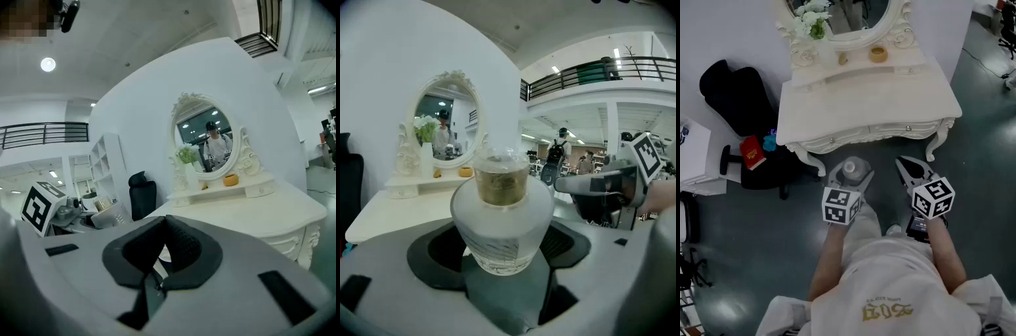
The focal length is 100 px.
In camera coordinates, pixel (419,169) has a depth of 45 cm.
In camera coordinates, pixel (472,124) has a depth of 71 cm.
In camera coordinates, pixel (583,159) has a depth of 240 cm.
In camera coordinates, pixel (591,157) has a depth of 238 cm.
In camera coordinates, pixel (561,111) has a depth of 251 cm.
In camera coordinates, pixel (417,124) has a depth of 36 cm.
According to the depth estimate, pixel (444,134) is 60 cm from the camera.
